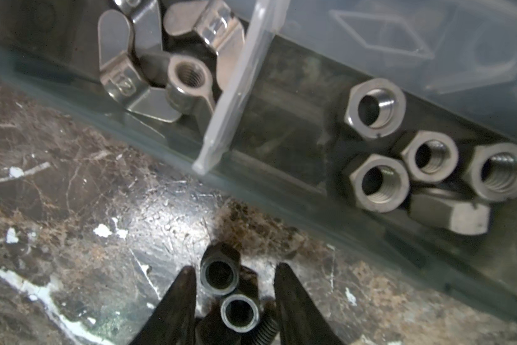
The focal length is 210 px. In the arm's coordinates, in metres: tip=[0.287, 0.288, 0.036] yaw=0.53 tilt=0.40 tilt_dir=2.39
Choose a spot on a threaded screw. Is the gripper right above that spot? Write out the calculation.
Threaded screw: pixel (266, 327)
Spot straight below the gripper: (238, 253)
Gap right in the image: about 0.015 m
Gap up in the image: about -0.036 m
Image right, in the arm's axes = (cos(yaw), sin(yaw)) = (cos(0.53), sin(0.53)) = (0.863, 0.506)
Image up, in the arm's axes = (-sin(yaw), cos(yaw)) = (-0.506, 0.863)
Move = gap right * image right + gap up * image up = 0.015 * (0.863, 0.506) + (-0.036) * (-0.506, 0.863) = (0.031, -0.023) m
Goal = tip + move = (0.287, 0.288) + (0.031, -0.023) = (0.318, 0.265) m
Distance to move = sqrt(0.031^2 + (-0.023)^2) = 0.039 m
Lined up (within 0.02 m)? 0.039 >= 0.02, so no
